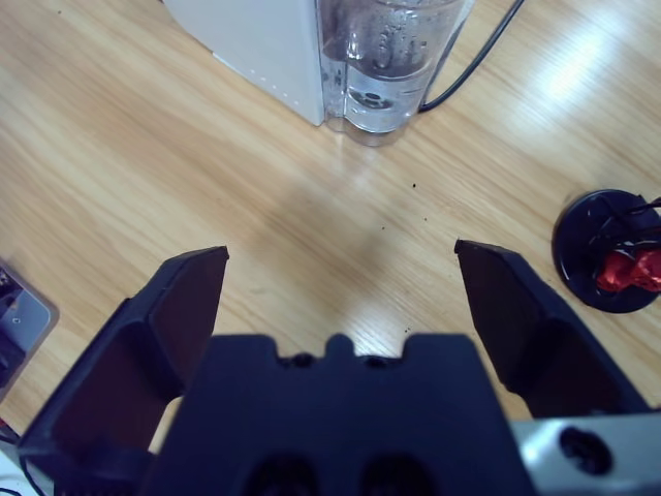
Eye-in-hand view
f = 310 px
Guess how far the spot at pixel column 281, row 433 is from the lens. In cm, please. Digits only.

4.3

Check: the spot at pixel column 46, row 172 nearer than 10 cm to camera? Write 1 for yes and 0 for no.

0

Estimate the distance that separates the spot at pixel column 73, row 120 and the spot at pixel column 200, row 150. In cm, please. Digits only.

12.7

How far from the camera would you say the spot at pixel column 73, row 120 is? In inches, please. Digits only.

11.1

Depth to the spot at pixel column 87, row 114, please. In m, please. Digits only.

0.284

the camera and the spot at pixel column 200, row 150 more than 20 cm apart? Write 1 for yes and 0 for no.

1

